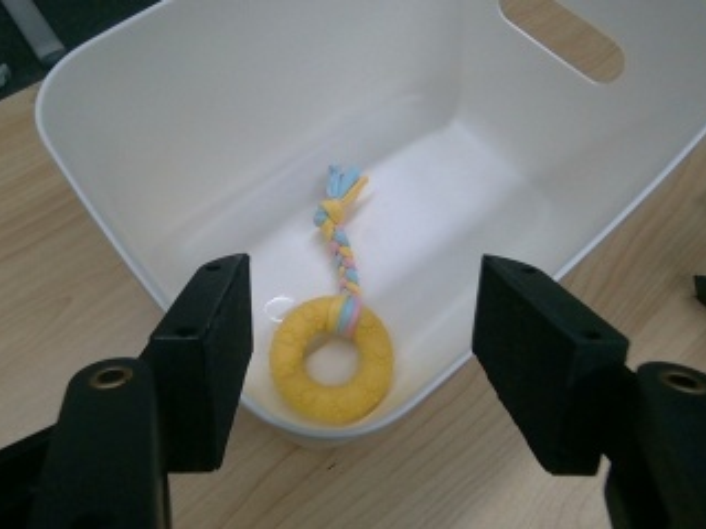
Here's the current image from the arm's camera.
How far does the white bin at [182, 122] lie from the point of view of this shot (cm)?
24.0cm
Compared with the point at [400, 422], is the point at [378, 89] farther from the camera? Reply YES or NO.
YES
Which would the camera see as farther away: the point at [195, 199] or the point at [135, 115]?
The point at [195, 199]
